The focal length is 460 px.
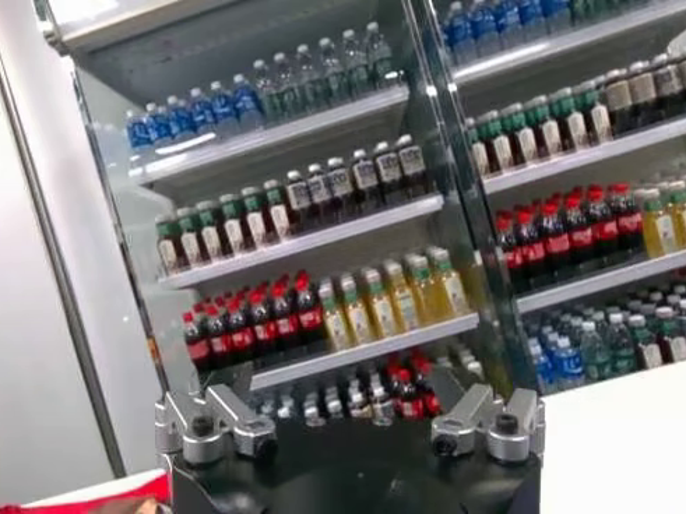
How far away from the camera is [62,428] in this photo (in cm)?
201.6

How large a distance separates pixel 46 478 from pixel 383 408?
174.2 cm

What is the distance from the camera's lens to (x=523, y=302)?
1.351 meters

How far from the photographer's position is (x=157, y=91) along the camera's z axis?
5.201 feet

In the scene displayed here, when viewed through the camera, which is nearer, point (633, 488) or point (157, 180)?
point (633, 488)

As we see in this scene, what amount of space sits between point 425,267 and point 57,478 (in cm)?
196.7

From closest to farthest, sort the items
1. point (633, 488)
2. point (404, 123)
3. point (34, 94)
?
point (633, 488)
point (404, 123)
point (34, 94)

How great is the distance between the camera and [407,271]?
4.760 ft

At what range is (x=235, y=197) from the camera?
1.427 meters

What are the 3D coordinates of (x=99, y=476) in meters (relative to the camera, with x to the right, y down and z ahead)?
(-1.125, 1.017, 2.028)

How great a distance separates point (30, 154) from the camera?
1.960m

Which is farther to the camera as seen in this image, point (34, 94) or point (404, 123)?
point (34, 94)

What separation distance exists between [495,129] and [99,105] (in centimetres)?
118.3

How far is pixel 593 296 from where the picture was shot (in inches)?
62.45

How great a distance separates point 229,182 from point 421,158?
0.694 meters

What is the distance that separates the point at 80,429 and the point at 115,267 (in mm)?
769

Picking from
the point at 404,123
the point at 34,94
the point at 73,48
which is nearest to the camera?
the point at 73,48

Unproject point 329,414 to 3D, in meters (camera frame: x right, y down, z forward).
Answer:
(-0.045, 0.480, 1.401)

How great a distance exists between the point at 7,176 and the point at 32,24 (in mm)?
686

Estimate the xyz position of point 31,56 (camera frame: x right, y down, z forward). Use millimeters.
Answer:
(-1390, -894, 1960)

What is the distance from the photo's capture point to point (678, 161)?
5.654 feet

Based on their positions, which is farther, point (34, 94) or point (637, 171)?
point (34, 94)

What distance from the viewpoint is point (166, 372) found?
1290mm
